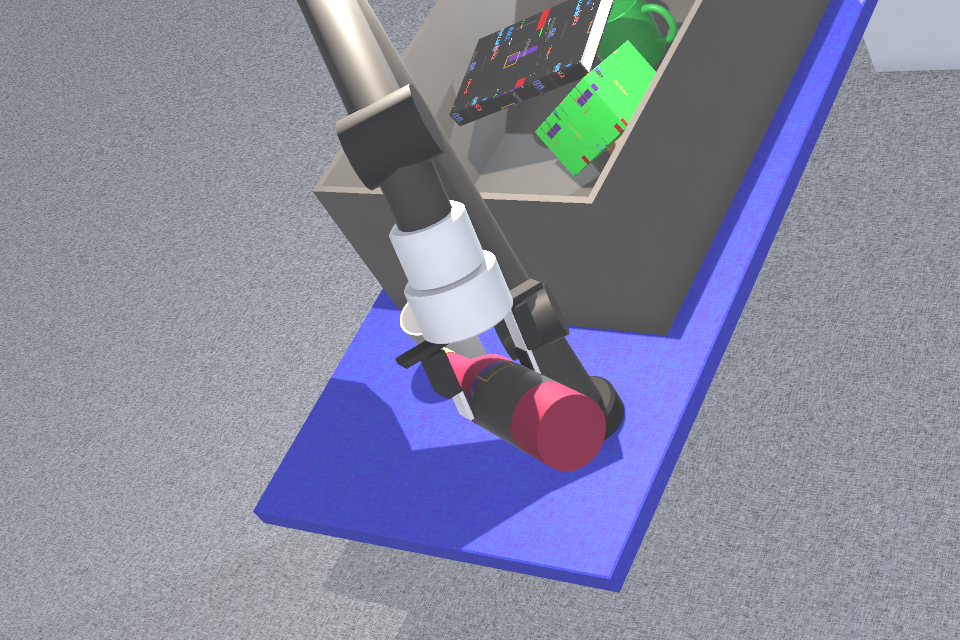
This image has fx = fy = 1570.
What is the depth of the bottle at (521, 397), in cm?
122.6
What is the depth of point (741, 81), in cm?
186.9
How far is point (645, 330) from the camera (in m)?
1.791
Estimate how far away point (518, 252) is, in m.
1.780
